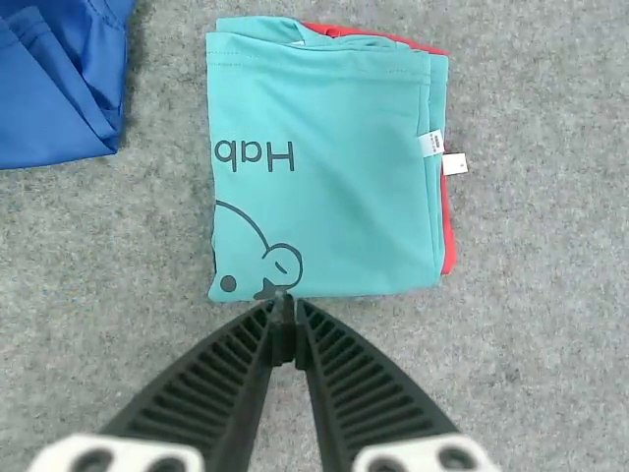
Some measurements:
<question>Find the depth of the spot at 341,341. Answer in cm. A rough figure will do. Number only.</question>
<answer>11</answer>
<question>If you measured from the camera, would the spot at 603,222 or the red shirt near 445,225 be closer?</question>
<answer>red shirt near 445,225</answer>
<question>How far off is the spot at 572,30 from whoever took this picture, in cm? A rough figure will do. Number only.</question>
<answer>37</answer>
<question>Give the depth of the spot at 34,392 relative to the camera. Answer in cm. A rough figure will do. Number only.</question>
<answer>26</answer>
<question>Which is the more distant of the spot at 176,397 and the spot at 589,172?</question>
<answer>spot at 589,172</answer>
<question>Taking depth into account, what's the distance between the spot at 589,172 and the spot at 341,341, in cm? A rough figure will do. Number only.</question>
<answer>34</answer>
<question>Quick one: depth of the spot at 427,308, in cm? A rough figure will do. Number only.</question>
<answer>33</answer>
